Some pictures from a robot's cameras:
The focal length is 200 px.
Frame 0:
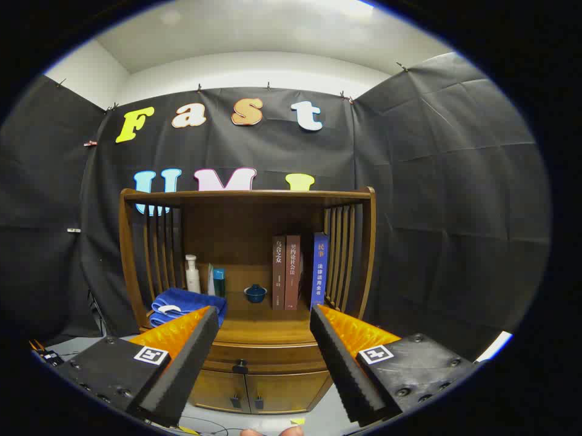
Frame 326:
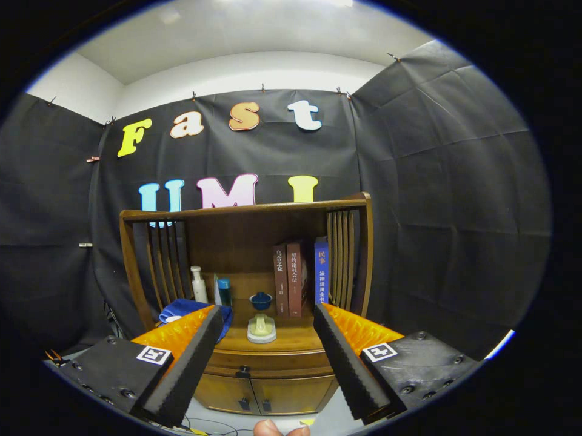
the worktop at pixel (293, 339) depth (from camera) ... 41cm.
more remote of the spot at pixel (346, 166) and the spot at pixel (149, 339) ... The spot at pixel (346, 166).
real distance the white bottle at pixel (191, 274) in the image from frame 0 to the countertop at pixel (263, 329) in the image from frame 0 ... 30cm.
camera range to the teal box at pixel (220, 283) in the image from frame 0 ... 55cm.
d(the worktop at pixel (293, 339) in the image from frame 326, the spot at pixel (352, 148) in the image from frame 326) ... 117cm.
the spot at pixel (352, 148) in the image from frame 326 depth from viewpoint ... 113cm.
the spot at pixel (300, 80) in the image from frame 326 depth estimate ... 117cm.
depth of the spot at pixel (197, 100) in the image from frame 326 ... 105cm.
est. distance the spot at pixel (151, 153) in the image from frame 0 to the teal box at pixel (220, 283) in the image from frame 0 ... 99cm.
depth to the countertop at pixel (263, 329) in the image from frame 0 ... 42cm.
